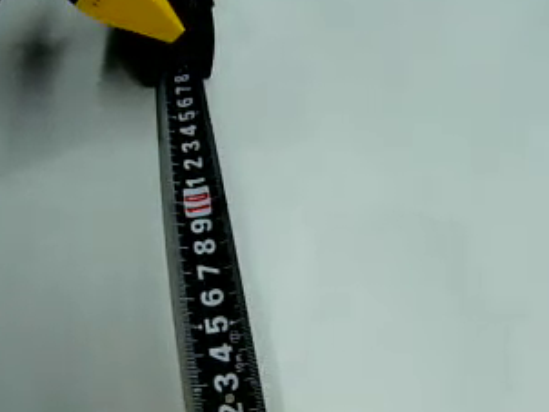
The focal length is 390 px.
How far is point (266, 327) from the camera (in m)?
0.14
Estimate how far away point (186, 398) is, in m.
0.13
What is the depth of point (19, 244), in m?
0.16
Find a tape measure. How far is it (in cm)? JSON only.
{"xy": [220, 362], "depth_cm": 11.8}
